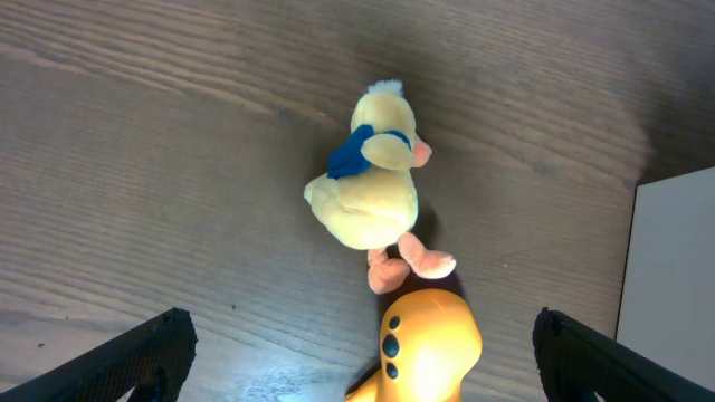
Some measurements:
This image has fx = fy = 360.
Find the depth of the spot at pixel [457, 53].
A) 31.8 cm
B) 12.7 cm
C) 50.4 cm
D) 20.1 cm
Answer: A) 31.8 cm
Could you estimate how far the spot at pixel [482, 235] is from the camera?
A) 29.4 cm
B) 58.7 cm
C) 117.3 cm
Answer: A) 29.4 cm
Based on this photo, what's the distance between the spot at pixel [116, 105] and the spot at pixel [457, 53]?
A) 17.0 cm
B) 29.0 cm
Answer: B) 29.0 cm
